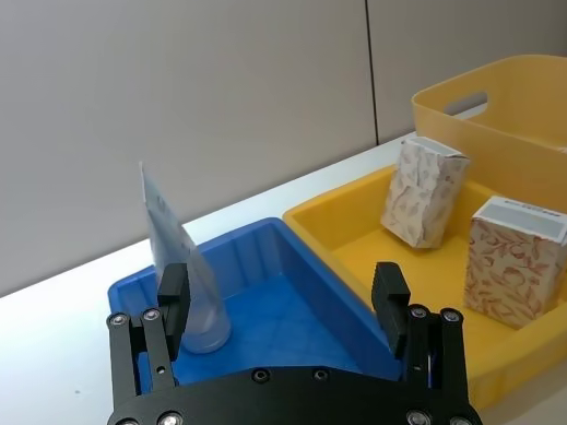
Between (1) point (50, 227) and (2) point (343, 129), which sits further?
(2) point (343, 129)

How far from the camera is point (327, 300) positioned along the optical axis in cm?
33.2

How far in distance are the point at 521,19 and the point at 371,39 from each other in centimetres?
29.2

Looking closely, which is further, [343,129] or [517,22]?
[517,22]

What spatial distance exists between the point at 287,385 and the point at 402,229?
34.1 cm

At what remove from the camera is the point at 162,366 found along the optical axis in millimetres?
139

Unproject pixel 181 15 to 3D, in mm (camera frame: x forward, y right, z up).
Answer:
(435, -103, 199)

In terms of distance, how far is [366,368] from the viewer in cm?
31.0

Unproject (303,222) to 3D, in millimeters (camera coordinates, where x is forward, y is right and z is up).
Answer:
(425, 19, -10)

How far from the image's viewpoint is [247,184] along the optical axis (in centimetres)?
57.2

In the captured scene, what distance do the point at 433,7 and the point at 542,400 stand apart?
49.4 cm

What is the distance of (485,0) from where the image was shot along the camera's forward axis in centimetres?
62.5

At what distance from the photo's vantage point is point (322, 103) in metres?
0.569

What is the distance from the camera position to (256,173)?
572mm

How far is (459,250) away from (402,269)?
5.9 centimetres

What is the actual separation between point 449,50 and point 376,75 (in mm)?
134

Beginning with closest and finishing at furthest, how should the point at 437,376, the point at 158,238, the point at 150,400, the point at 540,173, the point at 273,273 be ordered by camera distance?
the point at 150,400, the point at 437,376, the point at 158,238, the point at 540,173, the point at 273,273

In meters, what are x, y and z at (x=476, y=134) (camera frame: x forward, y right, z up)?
(0.397, 0.175, 0.070)

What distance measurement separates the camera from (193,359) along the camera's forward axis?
1.136 ft

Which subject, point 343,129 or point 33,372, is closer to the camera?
point 33,372

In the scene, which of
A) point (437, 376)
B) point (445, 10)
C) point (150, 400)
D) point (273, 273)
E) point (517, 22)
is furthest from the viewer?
point (517, 22)

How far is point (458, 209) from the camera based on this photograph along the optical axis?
1.410 feet

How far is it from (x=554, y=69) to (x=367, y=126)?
22.9 centimetres
